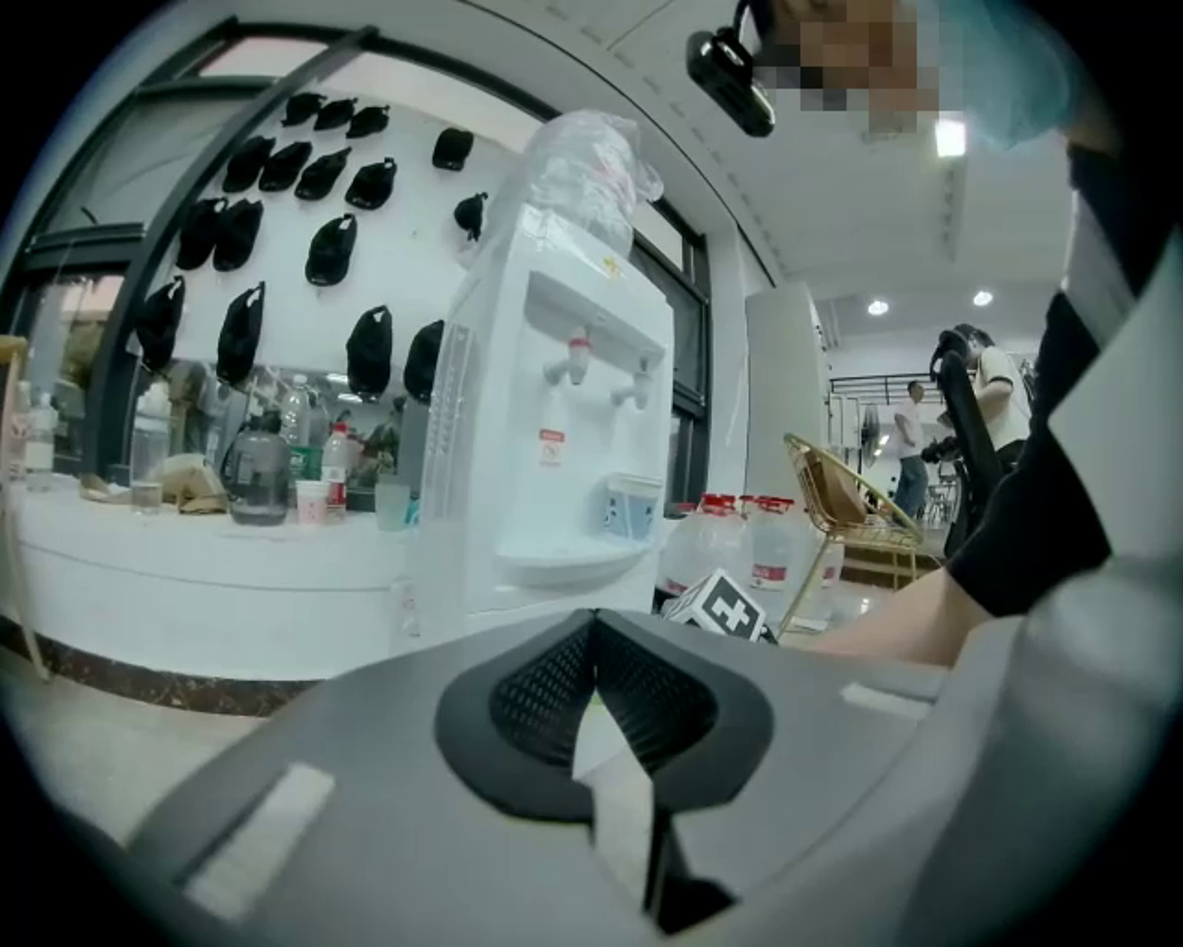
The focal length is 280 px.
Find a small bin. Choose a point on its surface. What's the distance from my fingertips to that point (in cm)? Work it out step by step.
Where the fingertips would meet: pixel (609, 595), depth ≈ 11.0 cm
Small bin: pixel (631, 504), depth ≈ 32.4 cm
Forward = object depth - fingertip depth = 32.4 - 11.0 = 21.4 cm
Right of the fingertips ≈ 4.1 cm
Down from the fingertips ≈ -1.1 cm
Distance = √(forward² + right² + down²) = √(21.4² + 4.1² + (-1.1)²) = 21.8 cm
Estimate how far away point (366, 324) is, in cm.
57.6
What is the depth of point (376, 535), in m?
0.47
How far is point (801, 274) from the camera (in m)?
2.08
